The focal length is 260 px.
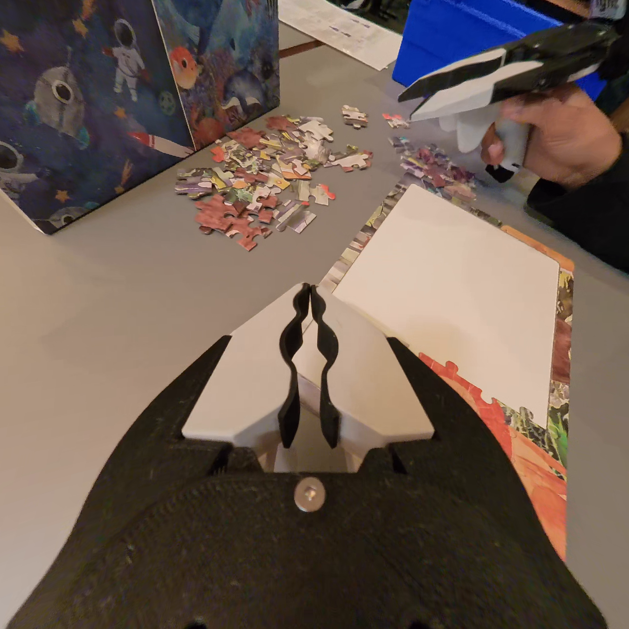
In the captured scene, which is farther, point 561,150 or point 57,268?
point 561,150

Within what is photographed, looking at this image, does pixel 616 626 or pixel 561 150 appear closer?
pixel 616 626

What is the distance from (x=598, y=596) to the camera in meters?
0.148

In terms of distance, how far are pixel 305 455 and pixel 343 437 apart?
0.328ft

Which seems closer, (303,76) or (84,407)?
(84,407)

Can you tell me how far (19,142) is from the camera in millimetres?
158

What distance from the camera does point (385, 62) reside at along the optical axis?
18.79 inches

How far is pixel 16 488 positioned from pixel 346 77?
1.905ft

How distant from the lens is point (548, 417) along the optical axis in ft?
0.646

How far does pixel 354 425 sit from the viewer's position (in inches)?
2.67

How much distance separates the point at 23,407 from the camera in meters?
0.141

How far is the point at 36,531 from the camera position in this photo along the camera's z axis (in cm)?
12.0

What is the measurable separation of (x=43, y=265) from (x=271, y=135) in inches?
9.56

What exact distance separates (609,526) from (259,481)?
251mm

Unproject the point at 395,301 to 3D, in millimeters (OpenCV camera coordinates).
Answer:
(69, -11, 224)

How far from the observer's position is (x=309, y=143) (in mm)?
307

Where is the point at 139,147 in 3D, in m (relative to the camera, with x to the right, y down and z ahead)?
(-0.144, -0.137, 0.217)
